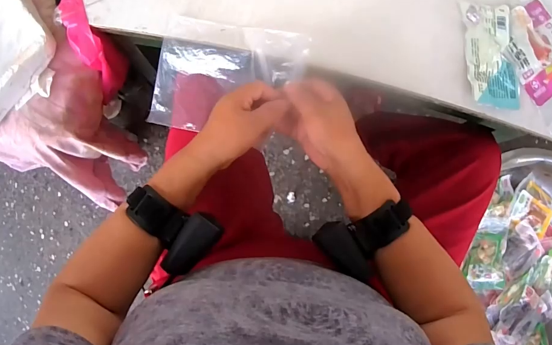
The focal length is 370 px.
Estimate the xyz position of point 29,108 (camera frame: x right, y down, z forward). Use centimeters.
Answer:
(-38.0, -9.3, 47.1)

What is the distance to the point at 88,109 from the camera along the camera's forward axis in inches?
21.35

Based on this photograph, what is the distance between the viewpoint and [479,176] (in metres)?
0.463

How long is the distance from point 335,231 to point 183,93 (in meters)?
0.257

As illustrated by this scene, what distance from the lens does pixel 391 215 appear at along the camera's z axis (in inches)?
13.68

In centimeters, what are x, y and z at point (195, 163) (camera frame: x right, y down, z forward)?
(-7.7, -0.8, 34.6)

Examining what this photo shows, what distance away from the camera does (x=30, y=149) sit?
0.490m

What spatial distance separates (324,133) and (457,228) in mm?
257

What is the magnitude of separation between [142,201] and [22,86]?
0.326 m

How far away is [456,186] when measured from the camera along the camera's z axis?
1.531 feet

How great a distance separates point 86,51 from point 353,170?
39.1 cm

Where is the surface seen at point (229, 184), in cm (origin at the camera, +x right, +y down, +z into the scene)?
(-5.7, 1.5, 45.3)

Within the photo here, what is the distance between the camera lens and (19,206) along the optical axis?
87.7 centimetres

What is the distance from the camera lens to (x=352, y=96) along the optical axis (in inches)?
33.17

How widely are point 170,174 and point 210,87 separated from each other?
5.88 inches

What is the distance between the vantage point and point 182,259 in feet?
1.135

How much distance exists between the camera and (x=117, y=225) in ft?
1.067

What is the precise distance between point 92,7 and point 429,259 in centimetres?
53.4
